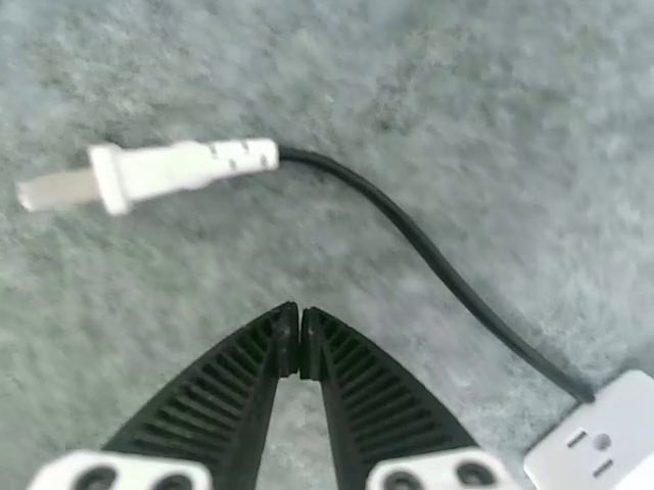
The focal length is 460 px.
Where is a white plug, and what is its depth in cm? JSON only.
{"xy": [124, 178], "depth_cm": 9.5}
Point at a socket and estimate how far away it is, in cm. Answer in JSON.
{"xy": [600, 449], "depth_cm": 13.8}
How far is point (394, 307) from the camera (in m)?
0.135
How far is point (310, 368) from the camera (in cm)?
11.3
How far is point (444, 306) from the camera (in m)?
0.136
